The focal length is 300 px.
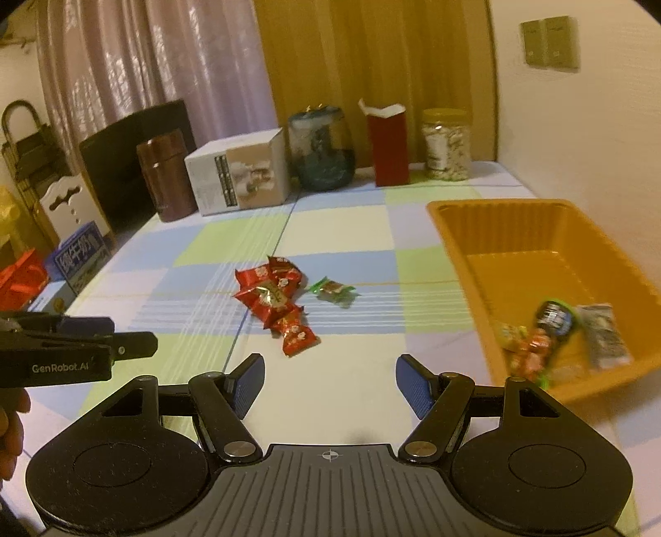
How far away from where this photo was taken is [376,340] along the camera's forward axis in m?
0.28

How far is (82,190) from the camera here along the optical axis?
1151 mm

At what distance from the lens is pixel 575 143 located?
30.9 cm

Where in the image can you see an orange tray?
[462, 244]

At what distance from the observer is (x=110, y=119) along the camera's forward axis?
4.289 ft

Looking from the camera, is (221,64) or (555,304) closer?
(555,304)

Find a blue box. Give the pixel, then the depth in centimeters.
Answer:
(81, 256), 76.2 centimeters

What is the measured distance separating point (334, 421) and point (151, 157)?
620mm

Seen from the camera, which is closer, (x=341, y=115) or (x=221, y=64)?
(x=341, y=115)

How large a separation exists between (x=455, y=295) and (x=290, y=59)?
581 mm

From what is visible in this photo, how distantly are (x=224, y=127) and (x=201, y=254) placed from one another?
4.053ft

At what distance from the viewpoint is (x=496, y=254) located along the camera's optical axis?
348 mm

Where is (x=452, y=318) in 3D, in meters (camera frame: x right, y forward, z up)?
(0.122, 0.285, -0.032)

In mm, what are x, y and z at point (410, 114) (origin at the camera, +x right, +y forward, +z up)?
(181, 585, 375)

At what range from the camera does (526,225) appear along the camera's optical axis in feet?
1.07

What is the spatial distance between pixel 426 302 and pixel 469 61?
568mm

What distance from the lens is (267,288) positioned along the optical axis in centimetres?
31.7

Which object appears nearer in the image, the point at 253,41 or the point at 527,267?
the point at 527,267

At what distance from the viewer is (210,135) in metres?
1.42
